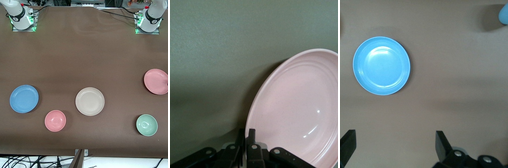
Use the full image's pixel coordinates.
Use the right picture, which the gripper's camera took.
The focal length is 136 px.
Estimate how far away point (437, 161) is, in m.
0.548
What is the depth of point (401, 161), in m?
0.565
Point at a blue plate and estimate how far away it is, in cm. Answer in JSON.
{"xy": [381, 66], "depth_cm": 47.7}
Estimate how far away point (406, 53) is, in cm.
46.4
